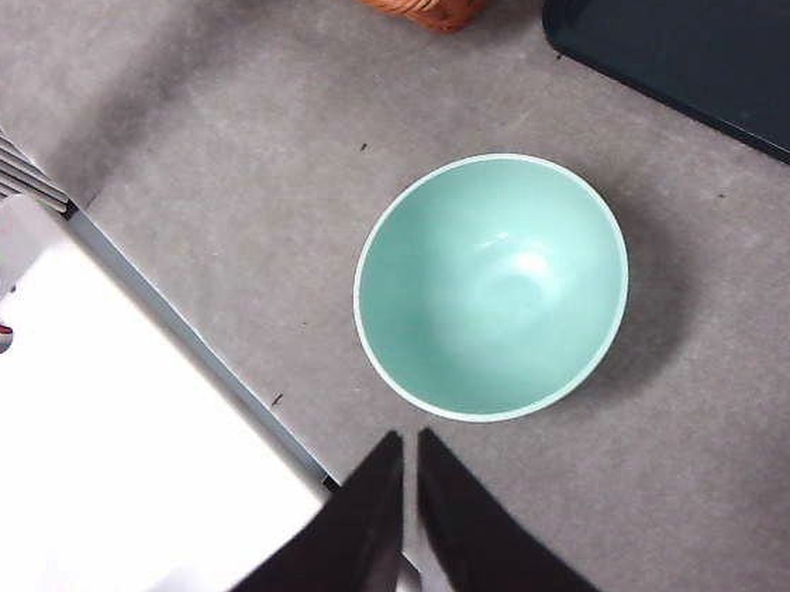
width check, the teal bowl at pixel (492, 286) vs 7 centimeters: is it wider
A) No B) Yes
B) Yes
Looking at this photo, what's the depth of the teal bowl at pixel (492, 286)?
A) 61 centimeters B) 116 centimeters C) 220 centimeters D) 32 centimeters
D) 32 centimeters
